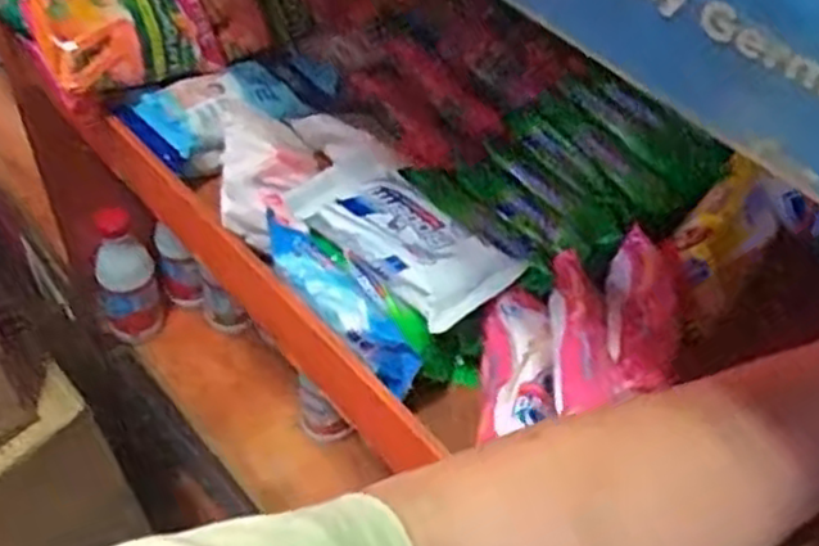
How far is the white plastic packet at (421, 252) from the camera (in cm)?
42.6
